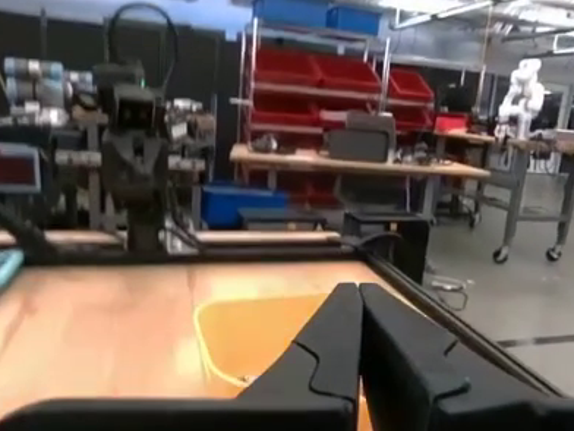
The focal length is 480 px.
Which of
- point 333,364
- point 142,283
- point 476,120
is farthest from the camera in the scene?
point 476,120

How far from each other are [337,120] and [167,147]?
2934mm

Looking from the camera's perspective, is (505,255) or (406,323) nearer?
(406,323)

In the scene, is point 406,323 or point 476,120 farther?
point 476,120

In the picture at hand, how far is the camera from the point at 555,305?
2.811 metres

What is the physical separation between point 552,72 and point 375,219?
4093mm

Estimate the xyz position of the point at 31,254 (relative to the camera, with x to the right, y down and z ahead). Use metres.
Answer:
(-0.366, 0.056, 0.695)

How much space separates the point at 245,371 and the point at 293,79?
319.5 cm

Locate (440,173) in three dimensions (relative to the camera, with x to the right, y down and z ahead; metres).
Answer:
(1.014, -0.276, 3.087)

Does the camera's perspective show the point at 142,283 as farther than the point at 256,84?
No

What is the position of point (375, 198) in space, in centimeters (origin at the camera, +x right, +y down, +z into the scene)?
(66.6, -12.5, 351.7)

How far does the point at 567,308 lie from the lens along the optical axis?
277.1 cm

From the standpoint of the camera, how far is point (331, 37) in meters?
3.748

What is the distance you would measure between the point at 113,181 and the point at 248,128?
2.873m

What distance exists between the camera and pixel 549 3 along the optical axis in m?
4.816

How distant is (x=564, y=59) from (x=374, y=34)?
305.1 centimetres

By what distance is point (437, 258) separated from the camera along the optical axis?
355.5 centimetres

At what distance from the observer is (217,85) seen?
4.005 metres

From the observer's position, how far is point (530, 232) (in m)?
4.475

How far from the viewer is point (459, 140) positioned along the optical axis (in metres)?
3.958

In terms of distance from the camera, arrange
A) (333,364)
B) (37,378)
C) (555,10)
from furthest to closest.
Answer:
1. (555,10)
2. (37,378)
3. (333,364)

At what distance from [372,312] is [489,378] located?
2.8cm

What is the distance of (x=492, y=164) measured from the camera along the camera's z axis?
13.152 feet
